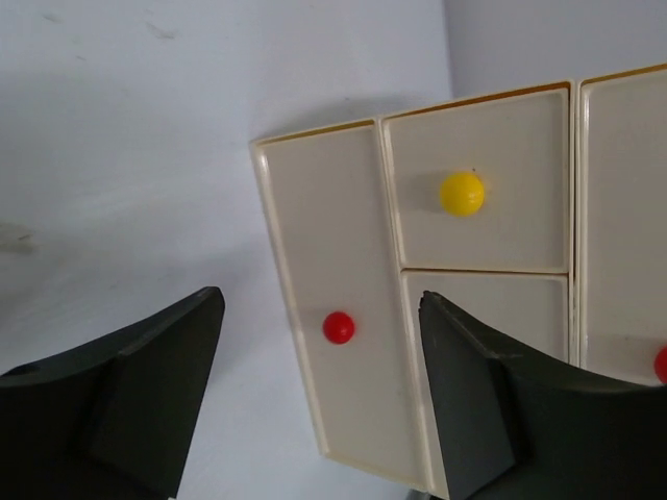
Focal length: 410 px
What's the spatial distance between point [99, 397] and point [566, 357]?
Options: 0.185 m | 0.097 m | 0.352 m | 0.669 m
0.185 m
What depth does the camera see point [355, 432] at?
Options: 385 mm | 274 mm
274 mm
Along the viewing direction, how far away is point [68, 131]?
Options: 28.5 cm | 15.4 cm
15.4 cm
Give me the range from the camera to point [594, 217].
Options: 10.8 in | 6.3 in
6.3 in
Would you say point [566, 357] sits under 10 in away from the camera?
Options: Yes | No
Yes
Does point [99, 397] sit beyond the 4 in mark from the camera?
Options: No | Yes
No
